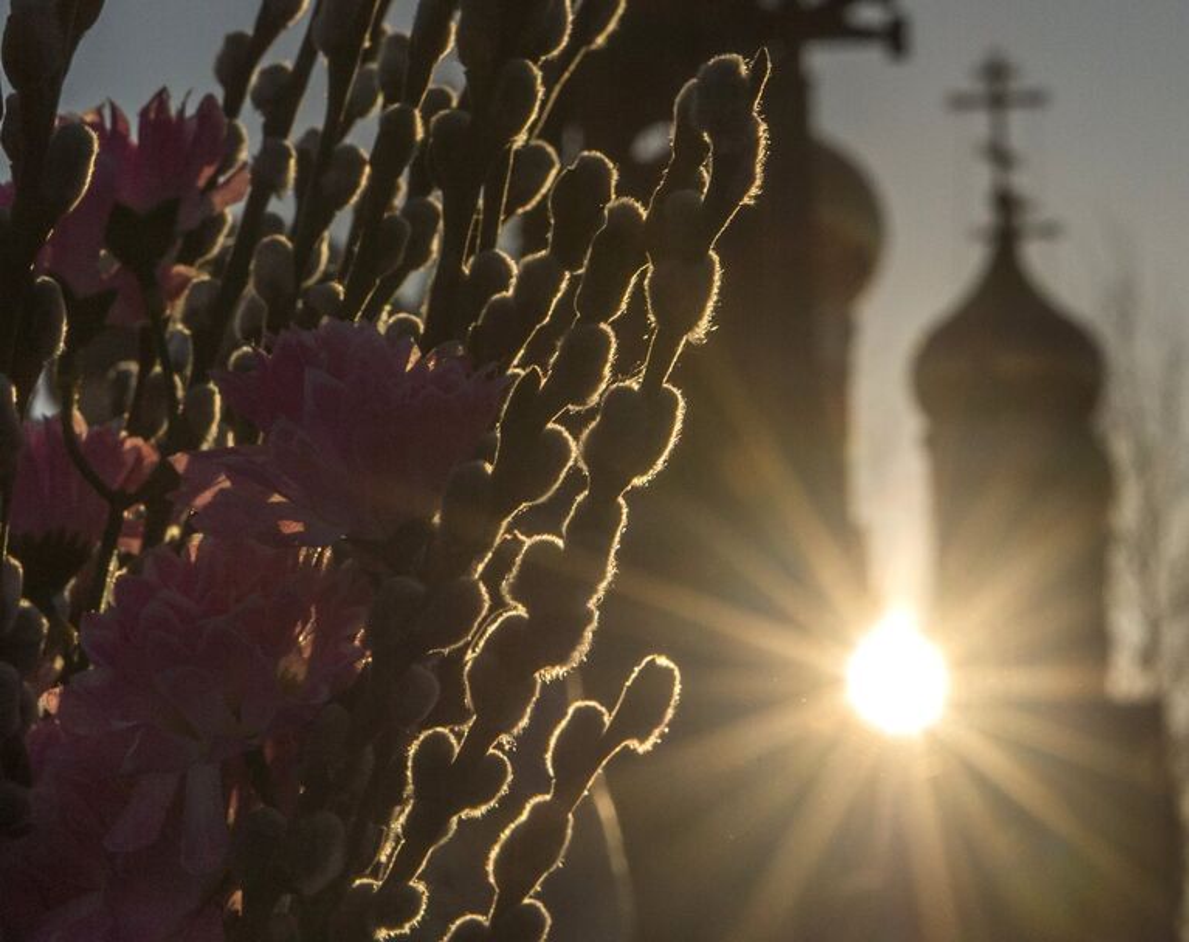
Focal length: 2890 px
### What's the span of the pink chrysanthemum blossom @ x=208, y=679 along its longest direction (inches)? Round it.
2in

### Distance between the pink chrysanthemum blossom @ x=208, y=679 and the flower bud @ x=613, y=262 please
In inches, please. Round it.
4in

